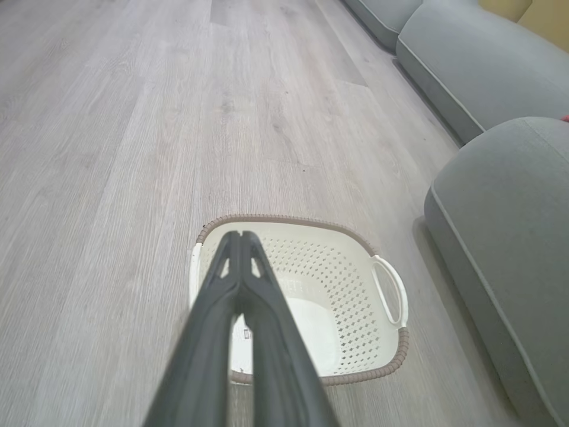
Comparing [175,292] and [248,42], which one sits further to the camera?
[248,42]

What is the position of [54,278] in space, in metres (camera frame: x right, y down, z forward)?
(-0.388, 0.111, 0.440)

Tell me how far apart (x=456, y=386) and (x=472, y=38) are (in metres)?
1.266

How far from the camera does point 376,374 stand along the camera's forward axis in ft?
1.203

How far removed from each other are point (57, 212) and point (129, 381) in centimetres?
34.7

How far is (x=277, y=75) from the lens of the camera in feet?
3.782

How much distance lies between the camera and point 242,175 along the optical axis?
735 millimetres

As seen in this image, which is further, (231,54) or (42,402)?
(231,54)

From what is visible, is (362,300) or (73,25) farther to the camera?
(73,25)

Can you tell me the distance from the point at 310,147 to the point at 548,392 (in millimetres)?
724

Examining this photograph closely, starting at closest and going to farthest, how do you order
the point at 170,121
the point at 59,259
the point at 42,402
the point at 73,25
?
the point at 42,402, the point at 59,259, the point at 170,121, the point at 73,25

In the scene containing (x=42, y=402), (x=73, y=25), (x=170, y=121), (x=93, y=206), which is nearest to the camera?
(x=42, y=402)

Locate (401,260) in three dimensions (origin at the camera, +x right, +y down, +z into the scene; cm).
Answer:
(27.4, 11.1, 72.4)

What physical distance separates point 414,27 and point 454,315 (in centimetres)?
147.1

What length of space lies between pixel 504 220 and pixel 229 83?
0.878 m

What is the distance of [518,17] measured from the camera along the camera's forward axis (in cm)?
162.4

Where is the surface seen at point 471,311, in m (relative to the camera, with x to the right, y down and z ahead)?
(0.381, 0.200, 0.636)

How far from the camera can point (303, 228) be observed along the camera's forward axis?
1.615 ft

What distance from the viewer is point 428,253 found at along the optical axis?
769 millimetres

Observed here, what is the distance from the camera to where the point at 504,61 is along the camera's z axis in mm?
1057

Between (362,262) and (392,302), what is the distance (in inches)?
3.10

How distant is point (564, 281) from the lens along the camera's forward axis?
47.2 centimetres

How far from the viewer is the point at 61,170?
565mm
